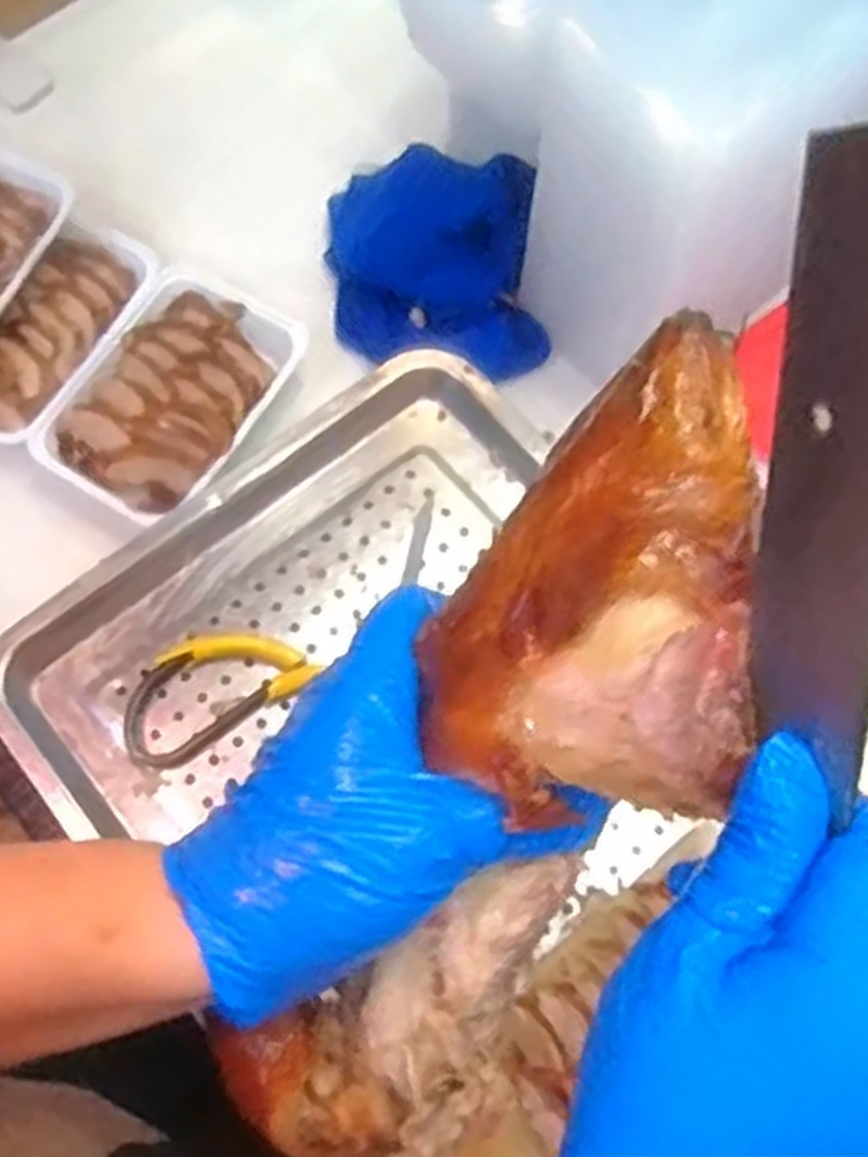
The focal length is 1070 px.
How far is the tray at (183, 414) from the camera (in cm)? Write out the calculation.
Opposite edges: (246, 300), (95, 502)
True span ~ 15.7 cm
Span in pixels = sqrt((246 - 95)**2 + (502 - 300)**2) = 252 px
Distance = focal length * true span / span in pixels = 1070 * 15.7 / 252 = 66.7 cm
